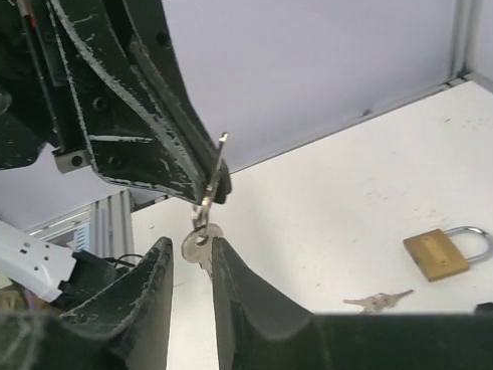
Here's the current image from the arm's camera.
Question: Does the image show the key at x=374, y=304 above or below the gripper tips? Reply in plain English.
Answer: The key at x=374, y=304 appears below the gripper tips in the image.

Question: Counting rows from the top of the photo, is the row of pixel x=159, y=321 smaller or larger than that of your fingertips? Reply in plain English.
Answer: The row number is larger for pixel x=159, y=321.

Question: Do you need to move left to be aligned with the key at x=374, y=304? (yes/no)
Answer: No

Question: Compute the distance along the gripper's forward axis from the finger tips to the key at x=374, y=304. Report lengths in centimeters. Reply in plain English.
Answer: The remaining forward travel before the fingers are even with the key at x=374, y=304 is 13.6 centimeters.

